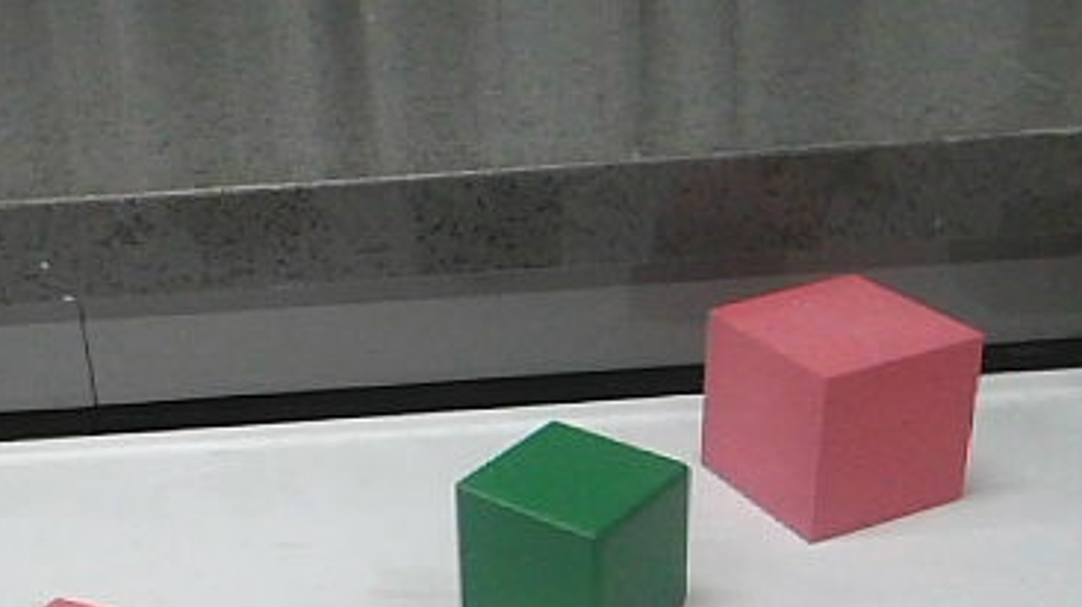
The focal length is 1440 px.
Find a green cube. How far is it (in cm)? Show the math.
Pixel: (573, 517)
Edges: (461, 552), (685, 552)
Apparent size = 685 − 461 = 224 px
True size ≈ 6.4 cm
Distance from the camera = focal length × true size ÷ apparent size = 1440 × 6.4 ÷ 224 = 41.1 cm
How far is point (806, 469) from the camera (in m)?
0.445
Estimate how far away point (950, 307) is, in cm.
53.2
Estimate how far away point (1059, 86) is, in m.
0.552
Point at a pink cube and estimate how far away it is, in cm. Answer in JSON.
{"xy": [841, 381], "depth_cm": 43.0}
